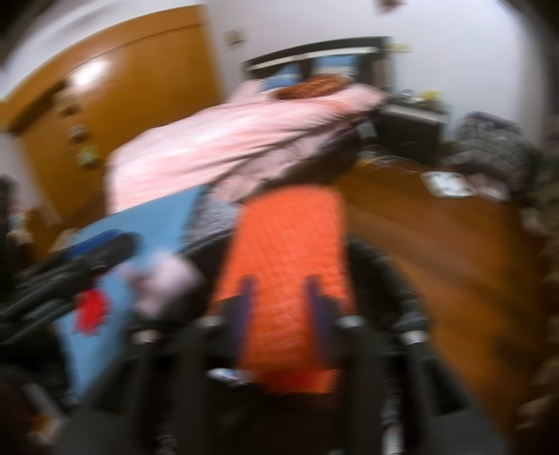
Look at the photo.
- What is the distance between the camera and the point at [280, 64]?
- About 192.8cm.
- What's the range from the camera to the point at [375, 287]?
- About 24.0cm.
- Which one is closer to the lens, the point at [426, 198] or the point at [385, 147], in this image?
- The point at [426, 198].
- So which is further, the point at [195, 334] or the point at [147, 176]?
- The point at [147, 176].
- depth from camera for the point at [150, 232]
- About 40.8cm.
